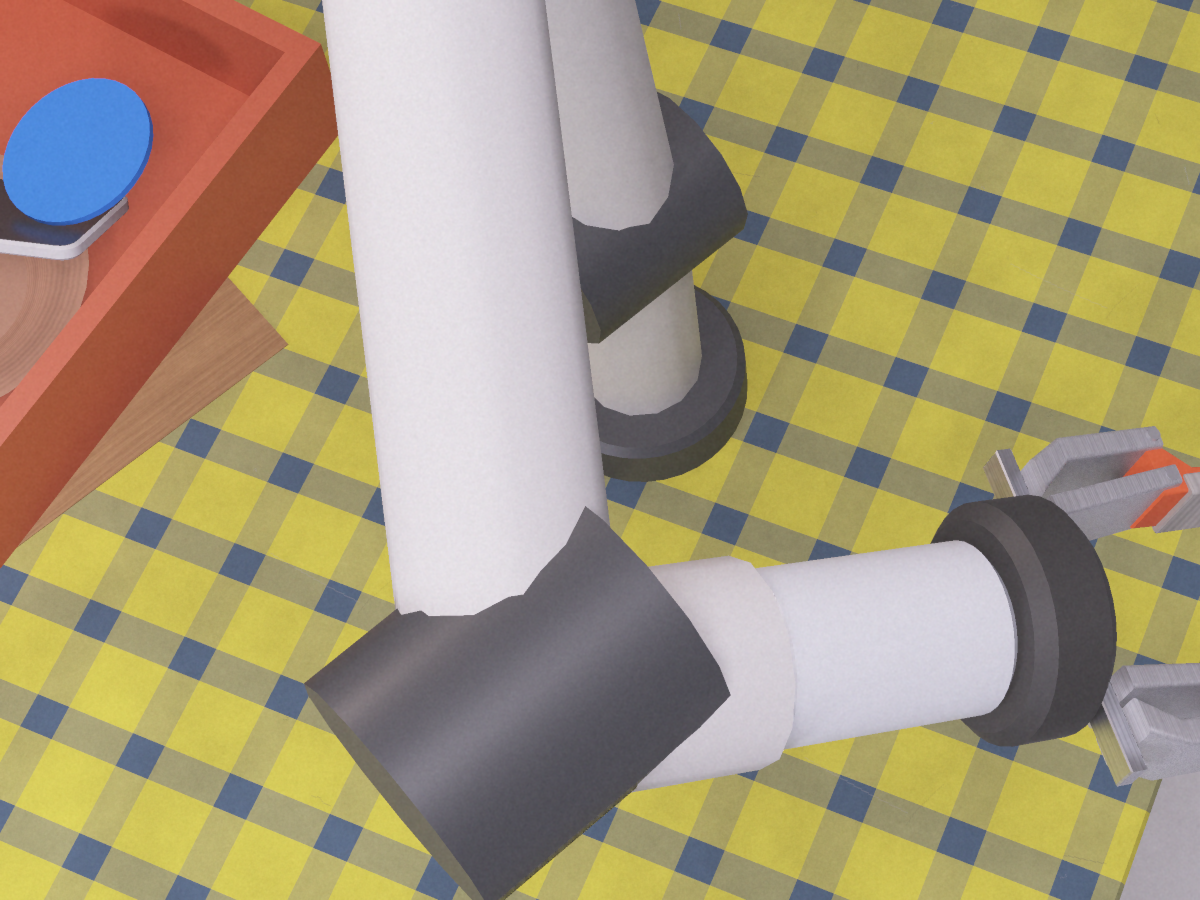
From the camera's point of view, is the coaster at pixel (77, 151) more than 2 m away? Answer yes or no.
No
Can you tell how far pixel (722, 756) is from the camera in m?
0.67
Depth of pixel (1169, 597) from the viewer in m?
1.17
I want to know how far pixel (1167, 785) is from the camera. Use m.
1.89
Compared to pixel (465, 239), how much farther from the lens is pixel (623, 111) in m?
0.35
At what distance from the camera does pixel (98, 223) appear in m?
1.26
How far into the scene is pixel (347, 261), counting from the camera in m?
1.30
